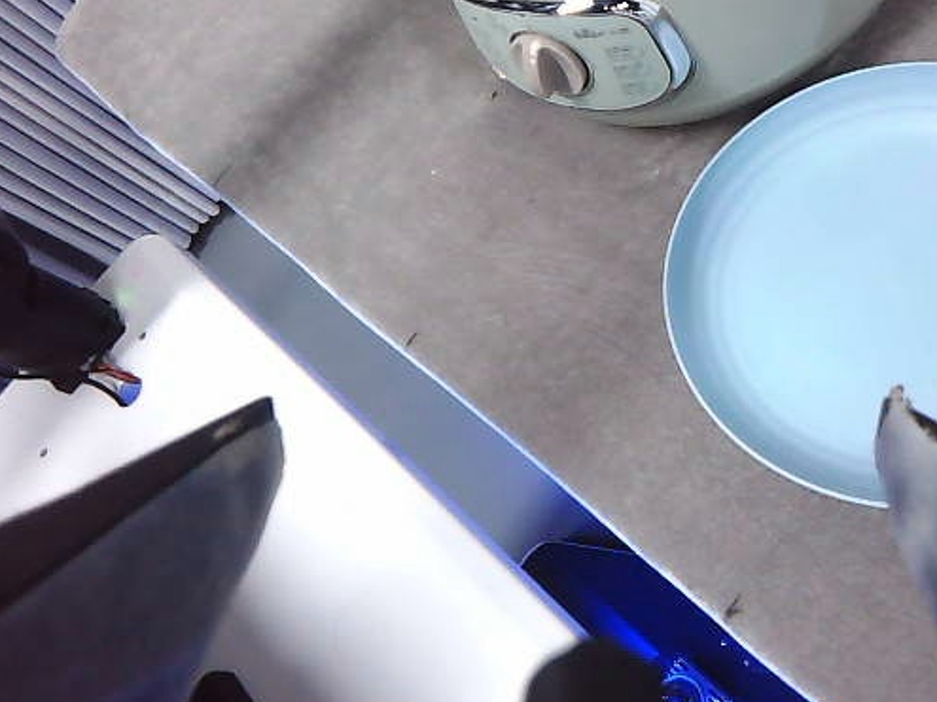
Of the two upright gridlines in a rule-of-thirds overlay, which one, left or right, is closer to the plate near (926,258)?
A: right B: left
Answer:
A
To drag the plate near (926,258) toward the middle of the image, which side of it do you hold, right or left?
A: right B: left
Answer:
B
